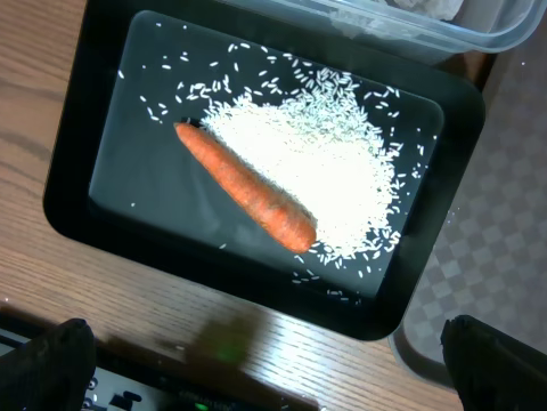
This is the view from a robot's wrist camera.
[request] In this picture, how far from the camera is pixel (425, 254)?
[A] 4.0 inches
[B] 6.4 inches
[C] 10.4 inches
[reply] C
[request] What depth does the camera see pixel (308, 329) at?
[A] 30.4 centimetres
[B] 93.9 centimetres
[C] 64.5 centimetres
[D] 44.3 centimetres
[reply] A
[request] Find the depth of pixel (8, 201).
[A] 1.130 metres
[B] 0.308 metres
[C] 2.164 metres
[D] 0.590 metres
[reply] B
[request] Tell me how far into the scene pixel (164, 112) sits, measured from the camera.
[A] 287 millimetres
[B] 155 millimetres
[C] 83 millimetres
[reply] A
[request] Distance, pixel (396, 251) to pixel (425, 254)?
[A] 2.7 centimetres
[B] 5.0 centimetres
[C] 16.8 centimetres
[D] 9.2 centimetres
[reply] A
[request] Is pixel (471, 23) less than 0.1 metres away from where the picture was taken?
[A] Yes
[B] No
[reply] B
